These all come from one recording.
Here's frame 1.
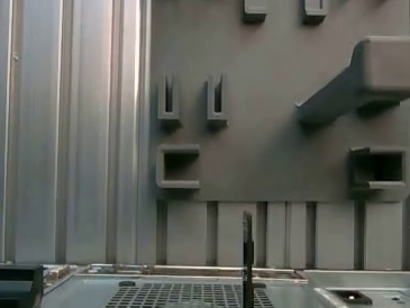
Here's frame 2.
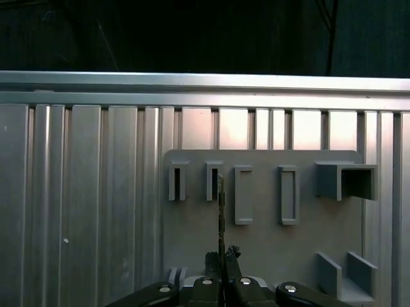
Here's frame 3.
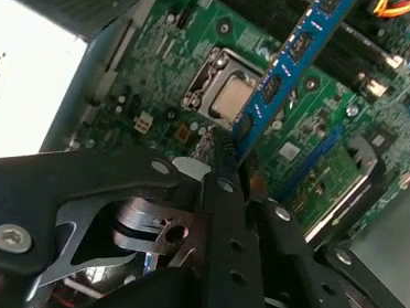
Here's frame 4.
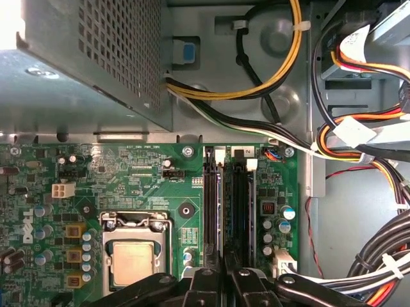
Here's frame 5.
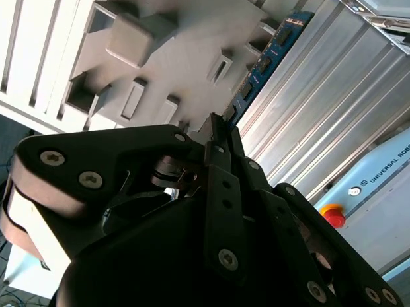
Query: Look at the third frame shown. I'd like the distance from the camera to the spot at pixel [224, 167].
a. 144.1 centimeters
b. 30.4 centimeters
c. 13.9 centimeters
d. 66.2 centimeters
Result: c
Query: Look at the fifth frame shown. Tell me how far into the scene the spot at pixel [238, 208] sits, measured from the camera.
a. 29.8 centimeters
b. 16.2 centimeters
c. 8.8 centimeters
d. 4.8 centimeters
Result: c
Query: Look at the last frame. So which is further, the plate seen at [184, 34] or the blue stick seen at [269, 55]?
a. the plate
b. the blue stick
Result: a
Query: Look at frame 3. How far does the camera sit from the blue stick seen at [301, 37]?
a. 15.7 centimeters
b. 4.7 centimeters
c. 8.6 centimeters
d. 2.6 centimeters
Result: a
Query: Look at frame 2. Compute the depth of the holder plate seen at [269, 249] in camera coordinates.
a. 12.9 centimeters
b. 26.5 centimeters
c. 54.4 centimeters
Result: b
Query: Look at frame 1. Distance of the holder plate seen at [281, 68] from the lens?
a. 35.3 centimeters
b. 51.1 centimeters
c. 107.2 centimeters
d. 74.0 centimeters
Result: a
